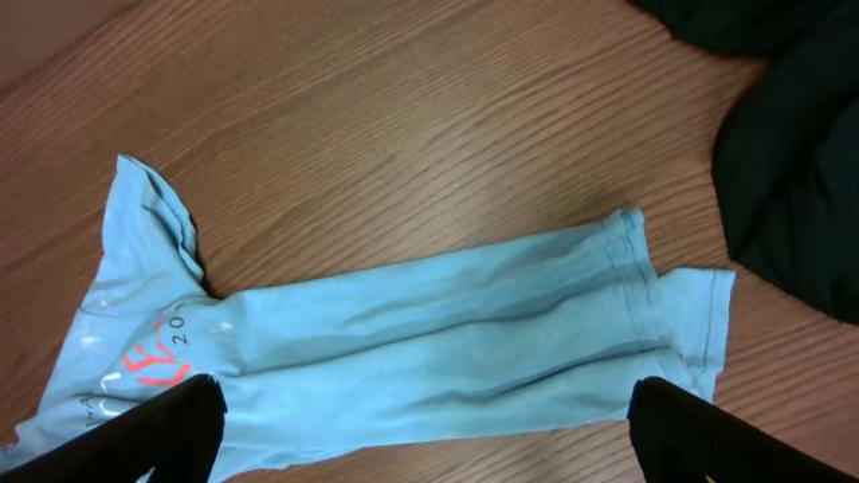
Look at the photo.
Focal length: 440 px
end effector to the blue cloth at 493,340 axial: 24.9 centimeters
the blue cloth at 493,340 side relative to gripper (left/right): right
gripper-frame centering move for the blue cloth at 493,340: 5.9 centimeters right, then 17.4 centimeters down
